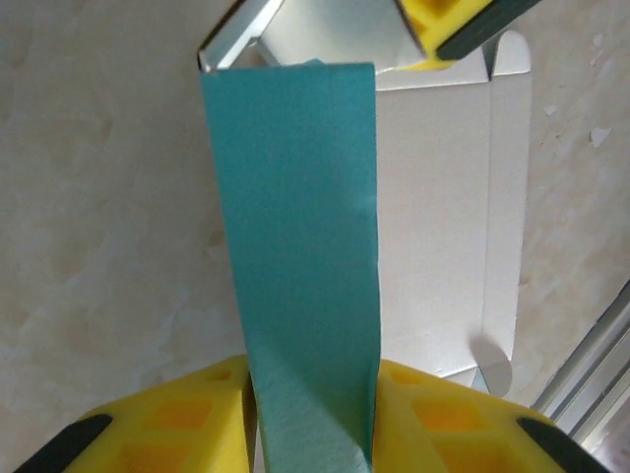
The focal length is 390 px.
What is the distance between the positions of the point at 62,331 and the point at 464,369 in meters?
0.256

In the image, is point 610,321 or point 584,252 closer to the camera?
point 584,252

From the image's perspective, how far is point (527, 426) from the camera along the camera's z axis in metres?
0.062

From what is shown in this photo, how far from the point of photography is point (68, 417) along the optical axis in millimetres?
222

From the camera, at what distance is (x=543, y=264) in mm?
263

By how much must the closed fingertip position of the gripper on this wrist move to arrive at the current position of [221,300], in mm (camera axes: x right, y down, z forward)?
(-50, 0, 129)

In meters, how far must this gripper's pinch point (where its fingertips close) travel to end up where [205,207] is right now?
0.137

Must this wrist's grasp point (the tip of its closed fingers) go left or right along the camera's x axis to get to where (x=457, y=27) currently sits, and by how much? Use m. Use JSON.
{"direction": "right", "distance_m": 0.033}

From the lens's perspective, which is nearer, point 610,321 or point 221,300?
point 221,300

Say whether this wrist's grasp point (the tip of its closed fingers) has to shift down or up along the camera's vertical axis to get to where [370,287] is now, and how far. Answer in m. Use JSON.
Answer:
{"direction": "up", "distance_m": 0.025}

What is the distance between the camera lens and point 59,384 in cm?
21.6

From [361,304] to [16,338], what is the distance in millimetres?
214

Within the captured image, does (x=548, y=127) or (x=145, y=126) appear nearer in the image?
(x=145, y=126)

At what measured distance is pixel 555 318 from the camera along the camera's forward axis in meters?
0.279

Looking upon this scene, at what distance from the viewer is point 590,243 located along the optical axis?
0.267m

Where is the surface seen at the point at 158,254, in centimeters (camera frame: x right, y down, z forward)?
(-8.1, 0.8, 20.9)

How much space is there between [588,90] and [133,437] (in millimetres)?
293

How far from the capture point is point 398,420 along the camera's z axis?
0.071 metres

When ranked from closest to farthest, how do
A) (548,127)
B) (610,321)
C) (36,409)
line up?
(36,409) < (548,127) < (610,321)

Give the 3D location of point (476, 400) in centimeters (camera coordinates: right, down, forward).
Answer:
(3.1, 3.0, 7.1)

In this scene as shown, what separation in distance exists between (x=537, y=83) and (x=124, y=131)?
23.4 centimetres

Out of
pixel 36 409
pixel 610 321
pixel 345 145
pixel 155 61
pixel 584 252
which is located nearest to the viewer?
pixel 345 145

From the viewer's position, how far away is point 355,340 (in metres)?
0.079

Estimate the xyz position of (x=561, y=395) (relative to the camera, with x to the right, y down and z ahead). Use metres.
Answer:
(0.199, 0.122, 0.301)

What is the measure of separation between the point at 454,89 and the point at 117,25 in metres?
0.176

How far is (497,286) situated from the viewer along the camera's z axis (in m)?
0.260

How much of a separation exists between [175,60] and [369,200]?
16.0cm
